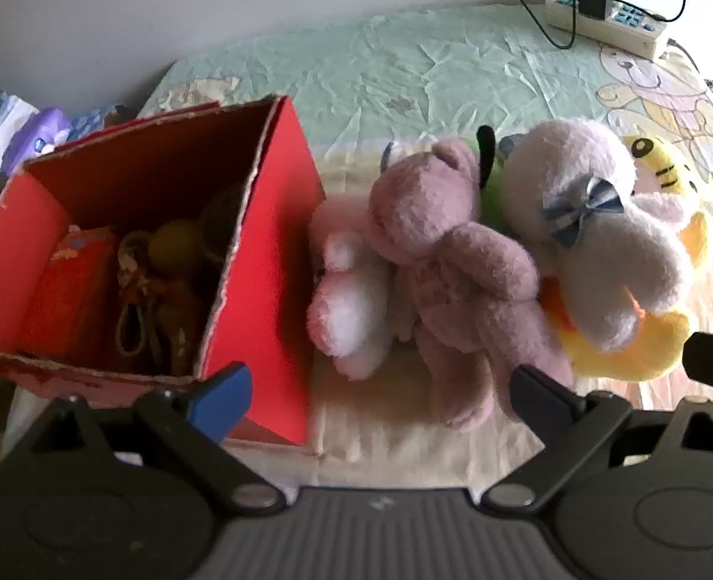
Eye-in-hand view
Q: How much more distant than point [611, 170] is point [311, 253]?
(a) 10.4 centimeters
(b) 4.8 centimeters
(c) 1.0 centimeters
(d) 2.2 centimeters
A: a
Q: How far away from the viewer does point [395, 217] sit?
(a) 20.9 centimeters
(b) 40.4 centimeters
A: a
Q: Point [688, 134] closer than 20 centimeters to the lens?
(a) Yes
(b) No
A: b
Q: Depth to point [667, 349], please.
(a) 8.6 centimeters
(b) 16.8 centimeters
A: b
